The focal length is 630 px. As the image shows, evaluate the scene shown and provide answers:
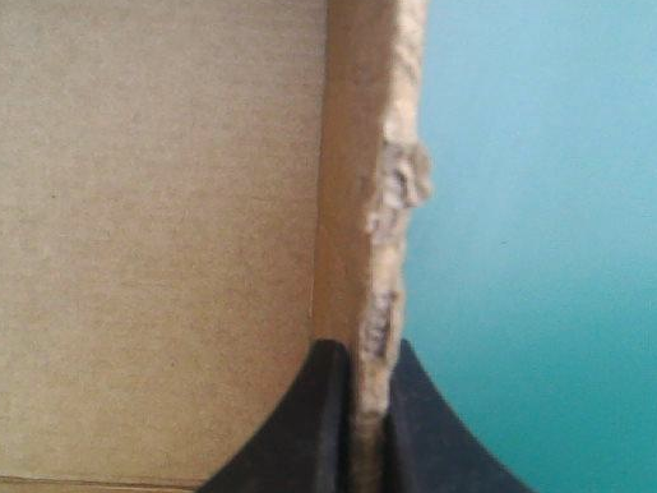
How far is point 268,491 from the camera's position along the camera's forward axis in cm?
7.2

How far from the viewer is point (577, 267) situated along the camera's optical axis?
21.4 cm

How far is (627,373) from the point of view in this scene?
0.721 ft

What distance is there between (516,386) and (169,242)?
126mm

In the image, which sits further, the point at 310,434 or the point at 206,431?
the point at 206,431

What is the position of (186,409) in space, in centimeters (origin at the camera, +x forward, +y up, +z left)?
(19.9, -5.0, 4.3)

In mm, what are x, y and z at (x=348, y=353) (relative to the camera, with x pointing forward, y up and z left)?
(109, -18, -4)

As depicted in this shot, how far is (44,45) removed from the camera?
194 millimetres

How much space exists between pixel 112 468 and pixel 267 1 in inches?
5.86

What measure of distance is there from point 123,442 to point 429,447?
0.143 meters

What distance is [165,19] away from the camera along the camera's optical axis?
0.192 meters

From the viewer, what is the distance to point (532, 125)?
208mm

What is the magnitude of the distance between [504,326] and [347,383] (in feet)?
0.415

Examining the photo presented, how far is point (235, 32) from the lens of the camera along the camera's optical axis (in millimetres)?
190

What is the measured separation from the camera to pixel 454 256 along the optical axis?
0.212m

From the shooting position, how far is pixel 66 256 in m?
0.202

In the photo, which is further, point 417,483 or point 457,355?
point 457,355

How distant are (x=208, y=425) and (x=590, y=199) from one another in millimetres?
145

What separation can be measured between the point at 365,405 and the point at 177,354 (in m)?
0.114

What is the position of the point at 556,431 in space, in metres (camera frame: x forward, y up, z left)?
(0.220, -0.064, -0.079)

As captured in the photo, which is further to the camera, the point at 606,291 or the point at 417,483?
the point at 606,291
